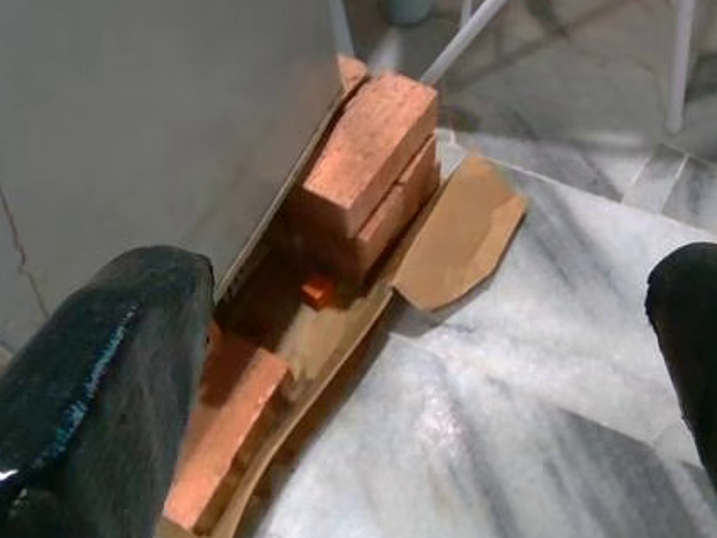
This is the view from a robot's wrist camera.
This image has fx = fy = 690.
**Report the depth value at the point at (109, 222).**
around 19.3 in

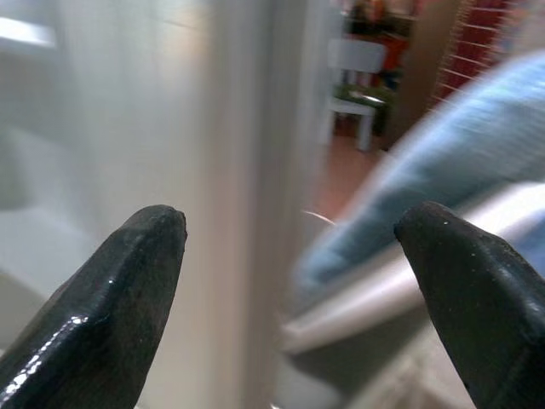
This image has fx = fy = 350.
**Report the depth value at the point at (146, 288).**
around 2.8 in

